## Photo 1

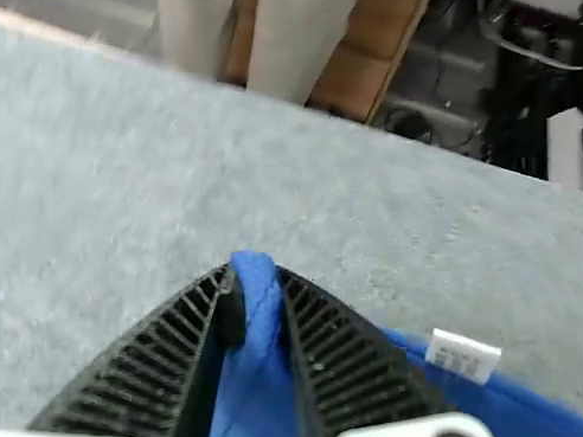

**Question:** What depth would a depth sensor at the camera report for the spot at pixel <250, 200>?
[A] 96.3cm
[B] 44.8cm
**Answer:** B

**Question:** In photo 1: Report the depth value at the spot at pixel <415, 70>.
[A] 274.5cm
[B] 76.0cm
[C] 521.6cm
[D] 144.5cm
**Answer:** D

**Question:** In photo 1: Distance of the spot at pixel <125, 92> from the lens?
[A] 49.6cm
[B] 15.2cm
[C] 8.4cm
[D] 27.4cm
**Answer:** A

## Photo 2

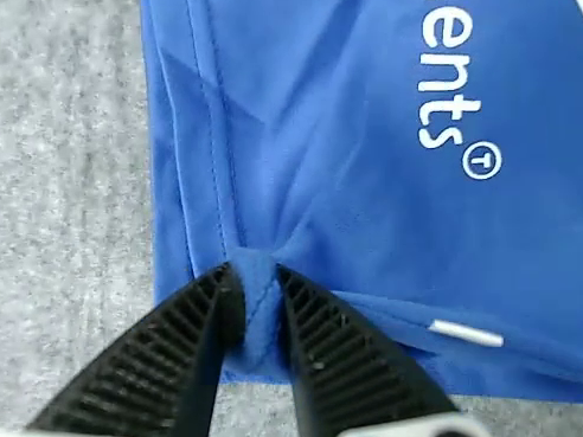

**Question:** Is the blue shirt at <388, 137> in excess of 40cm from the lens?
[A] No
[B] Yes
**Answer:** A

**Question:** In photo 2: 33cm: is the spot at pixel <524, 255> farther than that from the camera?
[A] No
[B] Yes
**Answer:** A

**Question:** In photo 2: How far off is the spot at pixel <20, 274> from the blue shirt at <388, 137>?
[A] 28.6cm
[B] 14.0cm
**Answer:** B

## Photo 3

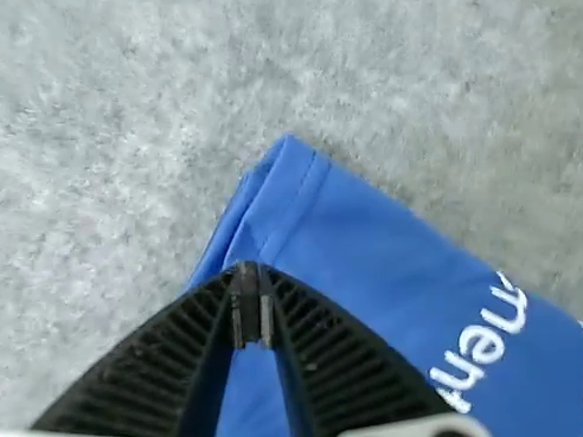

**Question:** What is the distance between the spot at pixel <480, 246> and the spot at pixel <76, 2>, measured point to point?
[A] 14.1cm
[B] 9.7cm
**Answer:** A

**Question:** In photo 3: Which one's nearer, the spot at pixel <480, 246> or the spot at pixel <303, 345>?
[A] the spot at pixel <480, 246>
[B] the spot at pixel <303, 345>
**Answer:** B

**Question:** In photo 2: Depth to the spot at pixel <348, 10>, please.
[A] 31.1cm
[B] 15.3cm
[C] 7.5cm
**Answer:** B

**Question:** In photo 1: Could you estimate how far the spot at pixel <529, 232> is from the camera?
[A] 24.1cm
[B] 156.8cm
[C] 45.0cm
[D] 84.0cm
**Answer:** C

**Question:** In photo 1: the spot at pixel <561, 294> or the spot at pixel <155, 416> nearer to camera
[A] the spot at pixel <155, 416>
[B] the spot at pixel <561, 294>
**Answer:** A

